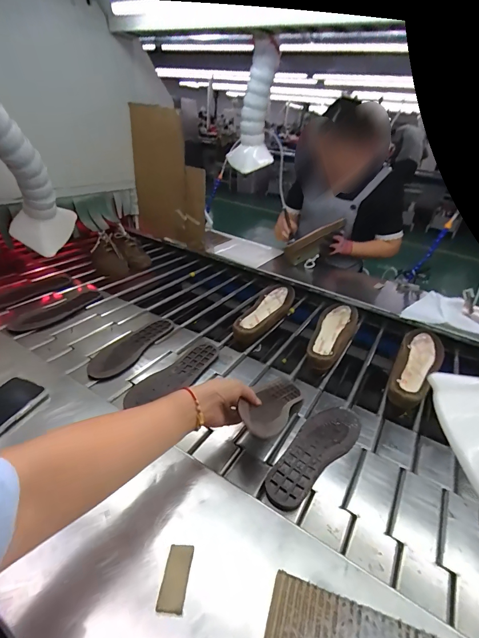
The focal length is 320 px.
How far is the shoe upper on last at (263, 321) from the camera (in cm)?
88.7
